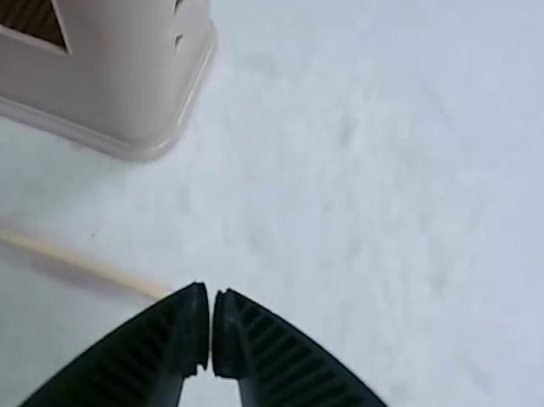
If I'm looking through this camera, how far away is pixel (187, 341)? Tell me briefly.

Seen from the camera, pixel (187, 341) lies at a depth of 0.118 metres.

With pixel (113, 402) as zero, what's the depth of pixel (491, 251)? Tell me briefly.

The camera's distance to pixel (491, 251) is greater than its distance to pixel (113, 402) by 0.124 metres.

How far away from the viewer does pixel (121, 227) sit? Tell me briefly.

Looking through the camera, pixel (121, 227) is about 0.204 metres away.

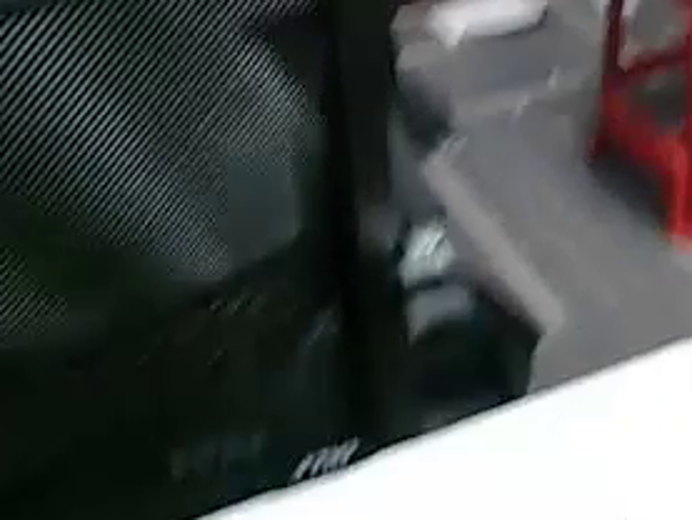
If I'm looking through this camera, how far away is pixel (331, 31)? Tell me briefly.

Seen from the camera, pixel (331, 31) lies at a depth of 0.516 metres.

With pixel (71, 88) as zero, what's the depth of pixel (443, 21)? Tell me briefly.

The camera's distance to pixel (443, 21) is greater than its distance to pixel (71, 88) by 1.564 metres.

How far away from the viewer does pixel (16, 388) sit? Tell me briefly.

Looking through the camera, pixel (16, 388) is about 0.638 metres away.

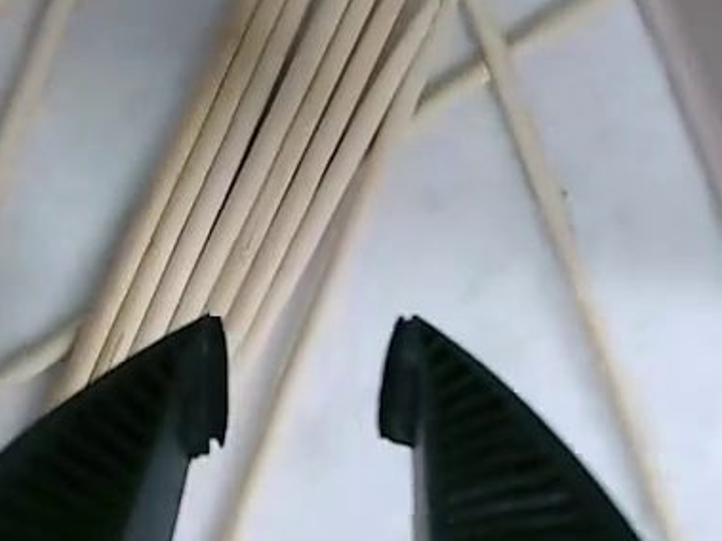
If I'm looking through this camera, how far away is pixel (684, 484)? Tell me briefly.

Seen from the camera, pixel (684, 484) lies at a depth of 0.226 metres.

How far away from the viewer does pixel (183, 145) sit? Tell me briefly.

Looking through the camera, pixel (183, 145) is about 0.194 metres away.

